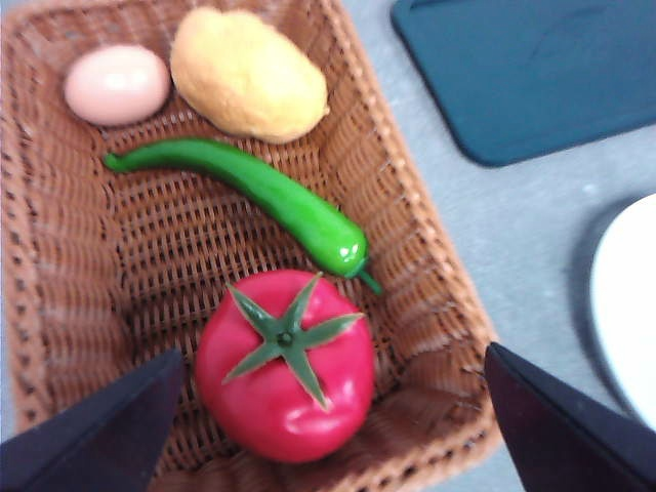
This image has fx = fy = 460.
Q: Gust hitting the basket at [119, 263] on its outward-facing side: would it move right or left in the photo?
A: Right
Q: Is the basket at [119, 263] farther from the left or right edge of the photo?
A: Right
